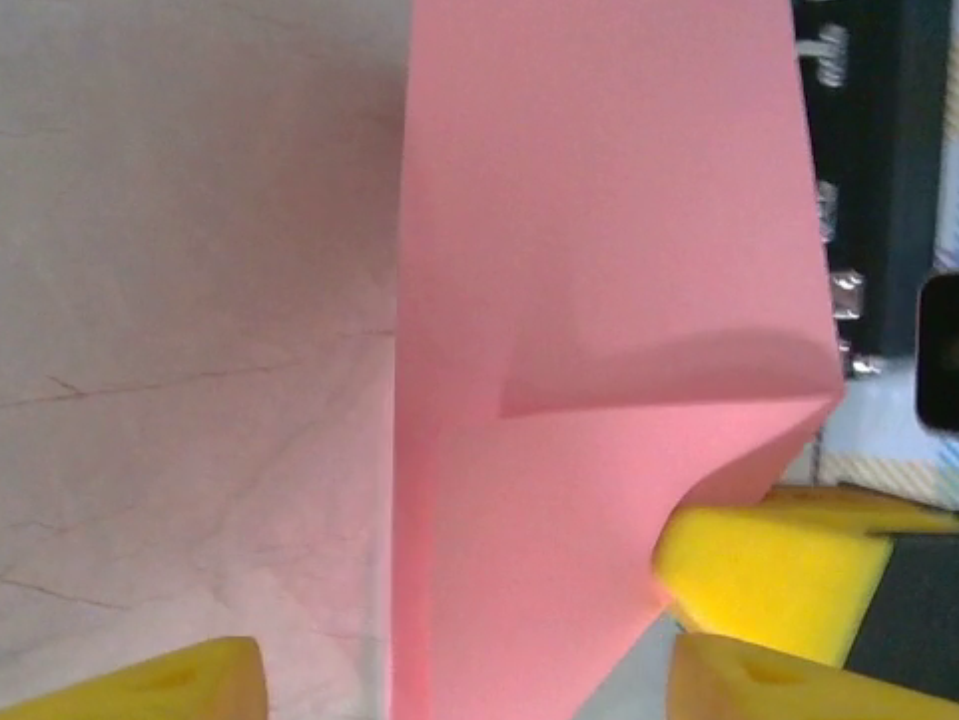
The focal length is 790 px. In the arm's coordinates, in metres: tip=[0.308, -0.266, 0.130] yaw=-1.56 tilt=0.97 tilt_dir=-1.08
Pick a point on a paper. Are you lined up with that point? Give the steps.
Paper: at (617, 340)
Going straight down, the gripper lands at: (31, 533)
Offset right in the image ≈ 0.070 m
Offset up in the image ≈ 0.039 m
Image right, in the arm's axes = (cos(yaw), sin(yaw)) = (cos(-1.56), sin(-1.56)) = (0.011, -1.000)
Image up, in the arm's axes = (-sin(yaw), cos(yaw)) = (1.000, 0.011)
Move = offset right × image right + offset up × image up = 0.070 × (0.011, -1.000) + 0.039 × (1.000, 0.011) = (0.040, -0.070) m
New position = tip + move = (0.308, -0.266) + (0.040, -0.070) = (0.348, -0.336) m
Length of the move = √(0.040² + (-0.070)²) = 0.081 m
Lined up (within 0.02 m)? 0.081 ≥ 0.02, so no
